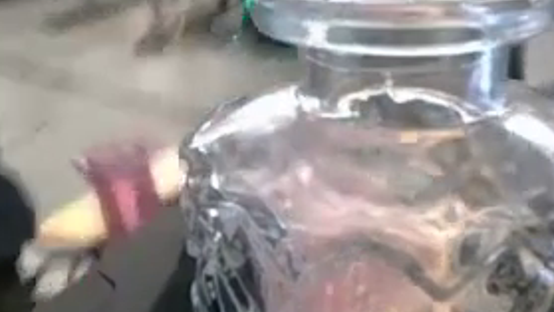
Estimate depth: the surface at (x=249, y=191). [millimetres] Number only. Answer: 79
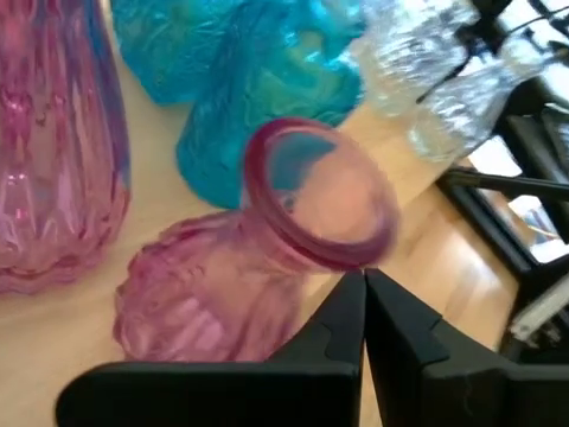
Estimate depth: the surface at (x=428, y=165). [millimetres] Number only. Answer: 328
